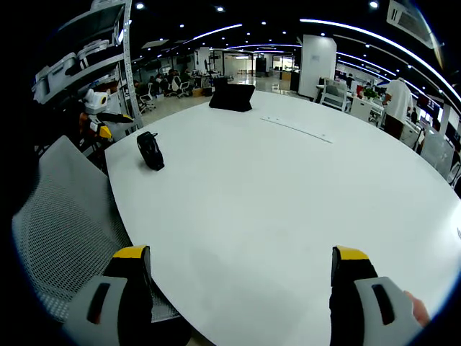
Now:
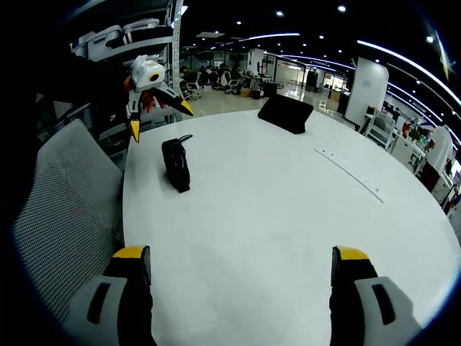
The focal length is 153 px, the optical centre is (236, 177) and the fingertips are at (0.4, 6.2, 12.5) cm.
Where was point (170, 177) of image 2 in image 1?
[147, 162]
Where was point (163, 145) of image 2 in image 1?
[137, 138]
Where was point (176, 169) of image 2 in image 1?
[151, 153]
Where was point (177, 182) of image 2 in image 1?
[154, 164]
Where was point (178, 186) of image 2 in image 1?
[155, 166]
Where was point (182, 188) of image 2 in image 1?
[158, 167]
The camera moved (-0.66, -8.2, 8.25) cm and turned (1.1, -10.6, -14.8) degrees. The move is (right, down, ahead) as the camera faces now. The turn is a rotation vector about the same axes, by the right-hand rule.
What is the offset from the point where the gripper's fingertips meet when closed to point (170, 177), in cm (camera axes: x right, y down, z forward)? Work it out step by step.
Same point in image 1: (147, 162)
Lens distortion: too large to triangulate
Depth by eye ≈ 30.9 cm
Right of the camera ≈ -14.3 cm
Down from the camera ≈ 0.1 cm
Offset = (right, down, depth) - fingertips = (-14.3, 0.1, 30.9) - (0.4, 6.2, 12.5) = (-14.7, -6.1, 18.4) cm
If I closed now, would that point be between the fingertips? no
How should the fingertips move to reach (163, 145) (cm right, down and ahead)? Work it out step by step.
Same point in image 1: (137, 138)
Lens distortion: too large to triangulate
Depth by eye ≈ 29.2 cm
Right of the camera ≈ -15.5 cm
Down from the camera ≈ -6.7 cm
Offset = (right, down, depth) - fingertips = (-15.5, -6.7, 29.2) - (0.4, 6.2, 12.5) = (-15.9, -12.9, 16.7) cm
If I closed now, would that point be between the fingertips? no
